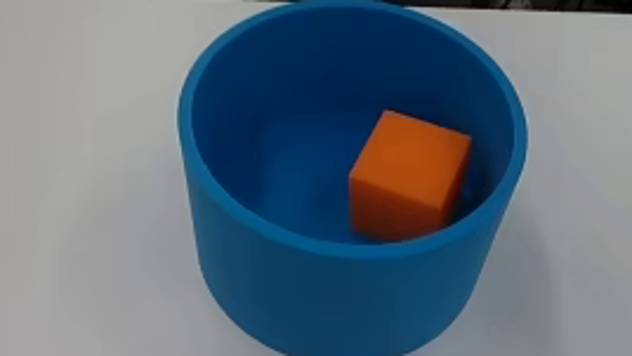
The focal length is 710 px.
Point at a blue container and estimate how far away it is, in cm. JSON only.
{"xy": [303, 286], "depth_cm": 31.0}
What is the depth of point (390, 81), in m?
0.423
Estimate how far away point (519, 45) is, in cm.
53.3
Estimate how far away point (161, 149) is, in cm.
44.7
